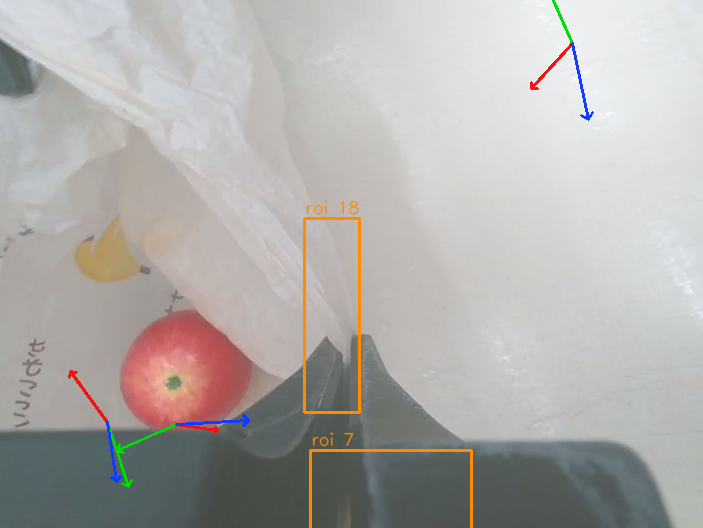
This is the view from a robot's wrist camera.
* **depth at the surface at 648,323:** 29 cm
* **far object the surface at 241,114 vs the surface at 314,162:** the surface at 314,162
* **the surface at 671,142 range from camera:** 27 cm
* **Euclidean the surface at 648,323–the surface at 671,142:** 11 cm
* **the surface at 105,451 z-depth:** 3 cm
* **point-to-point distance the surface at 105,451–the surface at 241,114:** 12 cm
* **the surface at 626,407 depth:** 29 cm
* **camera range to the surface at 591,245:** 29 cm
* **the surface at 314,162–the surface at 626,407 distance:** 26 cm
